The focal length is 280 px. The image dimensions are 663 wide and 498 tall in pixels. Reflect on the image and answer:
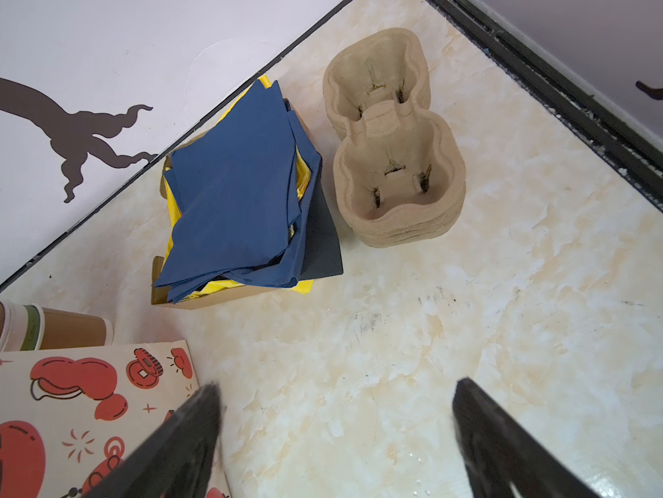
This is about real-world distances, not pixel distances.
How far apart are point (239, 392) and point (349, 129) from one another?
0.981 ft

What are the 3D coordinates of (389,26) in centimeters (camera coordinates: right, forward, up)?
(8.3, 38.0, 29.4)

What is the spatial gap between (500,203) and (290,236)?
8.27 inches

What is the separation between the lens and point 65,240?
55.2 centimetres

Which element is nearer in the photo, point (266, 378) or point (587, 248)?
point (587, 248)

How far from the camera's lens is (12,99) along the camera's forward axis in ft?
1.322

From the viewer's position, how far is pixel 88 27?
1.231 feet

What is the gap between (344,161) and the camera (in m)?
0.261

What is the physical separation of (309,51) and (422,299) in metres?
0.389

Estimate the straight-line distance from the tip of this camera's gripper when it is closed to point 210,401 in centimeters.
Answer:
3.9

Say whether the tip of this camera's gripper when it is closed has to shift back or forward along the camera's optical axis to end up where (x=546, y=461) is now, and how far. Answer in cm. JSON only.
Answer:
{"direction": "back", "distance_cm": 3.6}

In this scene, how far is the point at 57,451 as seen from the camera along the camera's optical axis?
211 millimetres

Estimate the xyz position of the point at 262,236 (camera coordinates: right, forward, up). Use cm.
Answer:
(-7.4, 29.8, 1.3)

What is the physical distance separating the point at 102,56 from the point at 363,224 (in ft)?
1.547

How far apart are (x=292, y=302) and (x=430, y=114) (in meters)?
0.236

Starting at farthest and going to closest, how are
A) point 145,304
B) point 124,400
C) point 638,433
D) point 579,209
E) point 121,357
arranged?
1. point 145,304
2. point 121,357
3. point 124,400
4. point 579,209
5. point 638,433

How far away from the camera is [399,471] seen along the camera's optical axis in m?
0.255

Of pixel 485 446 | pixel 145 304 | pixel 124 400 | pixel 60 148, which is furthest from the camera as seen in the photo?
pixel 60 148

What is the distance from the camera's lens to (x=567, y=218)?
9.80 inches

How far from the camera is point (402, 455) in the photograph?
0.257 metres

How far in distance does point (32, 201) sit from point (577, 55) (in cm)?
86.9

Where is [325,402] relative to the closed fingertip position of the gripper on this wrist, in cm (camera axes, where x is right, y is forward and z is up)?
(-0.7, 19.7, -10.0)

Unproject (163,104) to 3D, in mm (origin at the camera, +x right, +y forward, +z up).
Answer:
(-292, 482, 236)

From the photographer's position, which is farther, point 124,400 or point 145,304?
point 145,304

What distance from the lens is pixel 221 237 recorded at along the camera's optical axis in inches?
13.16

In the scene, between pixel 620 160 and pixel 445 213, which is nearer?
pixel 445 213

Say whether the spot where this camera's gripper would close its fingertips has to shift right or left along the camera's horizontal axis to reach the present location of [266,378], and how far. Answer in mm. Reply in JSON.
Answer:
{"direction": "left", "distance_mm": 74}
